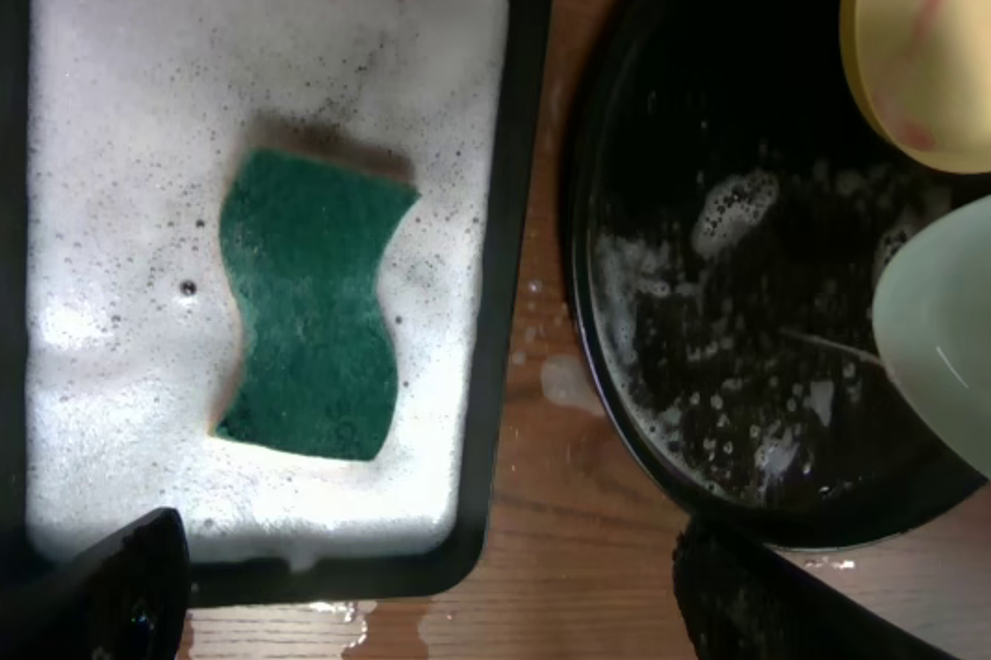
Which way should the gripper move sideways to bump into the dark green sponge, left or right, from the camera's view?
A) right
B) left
B
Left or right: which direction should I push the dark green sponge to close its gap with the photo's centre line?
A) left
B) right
B
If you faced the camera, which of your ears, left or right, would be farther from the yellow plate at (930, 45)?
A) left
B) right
B
